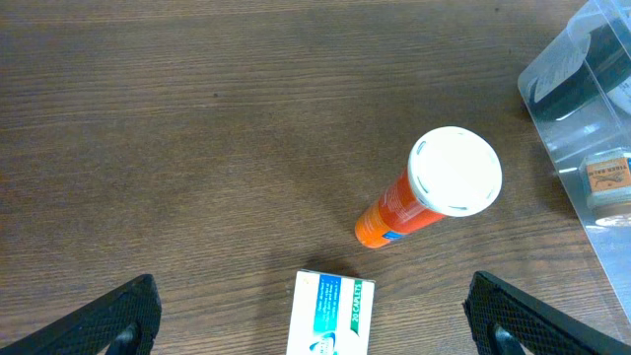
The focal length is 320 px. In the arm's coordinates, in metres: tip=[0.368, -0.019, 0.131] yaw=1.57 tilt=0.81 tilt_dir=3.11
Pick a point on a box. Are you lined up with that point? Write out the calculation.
Box: pixel (331, 310)
Spot straight below the gripper: (308, 294)
Error right in the picture ≈ 0.014 m
Error up in the picture ≈ -0.009 m
Picture right, in the arm's axes = (cos(yaw), sin(yaw)) = (cos(1.57), sin(1.57)) = (0.001, 1.000)
Picture up, in the arm's axes = (-sin(yaw), cos(yaw)) = (-1.000, 0.001)
Move = error right · picture right + error up · picture up = 0.014 · (0.001, 1.000) + (-0.009) · (-1.000, 0.001) = (0.009, 0.014) m
Goal = tip + move = (0.368, -0.019) + (0.009, 0.014) = (0.377, -0.005) m
Length of the move = √(0.009² + 0.014²) = 0.017 m
Lined up (within 0.02 m)? 0.017 < 0.02, so yes
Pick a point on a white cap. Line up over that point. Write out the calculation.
White cap: pixel (455, 169)
Spot straight below the gripper: (308, 294)
Error right in the picture ≈ 0.051 m
Error up in the picture ≈ 0.042 m
Picture right, in the arm's axes = (cos(yaw), sin(yaw)) = (cos(1.57), sin(1.57)) = (0.001, 1.000)
Picture up, in the arm's axes = (-sin(yaw), cos(yaw)) = (-1.000, 0.001)
Move = error right · picture right + error up · picture up = 0.051 · (0.001, 1.000) + 0.042 · (-1.000, 0.001) = (-0.042, 0.051) m
Goal = tip + move = (0.368, -0.019) + (-0.042, 0.051) = (0.326, 0.032) m
Length of the move = √((-0.042)² + 0.051²) = 0.066 m
Lined up already (within 0.02 m)? 0.066 ≥ 0.02, so no
